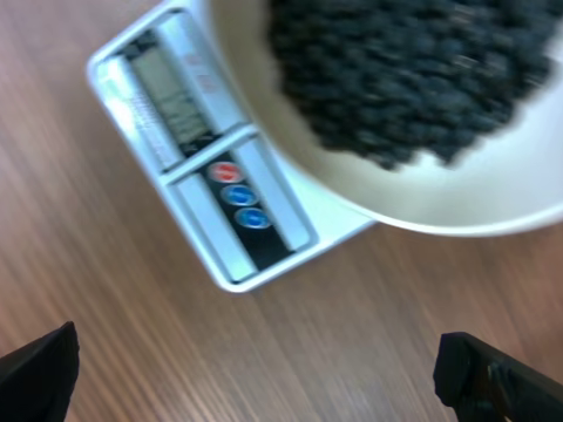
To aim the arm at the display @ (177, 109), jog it 4.6 centimetres to the left and 3.6 centimetres up.
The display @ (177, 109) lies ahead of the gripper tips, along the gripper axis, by 13.2 centimetres.
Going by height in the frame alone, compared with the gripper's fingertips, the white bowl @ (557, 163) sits higher.
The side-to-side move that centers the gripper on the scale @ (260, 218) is 0.2 centimetres to the left.
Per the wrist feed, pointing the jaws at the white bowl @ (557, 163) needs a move up.
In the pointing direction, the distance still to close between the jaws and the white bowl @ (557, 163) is 6.2 centimetres.
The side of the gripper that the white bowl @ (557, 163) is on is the right.
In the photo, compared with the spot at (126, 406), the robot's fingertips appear higher.
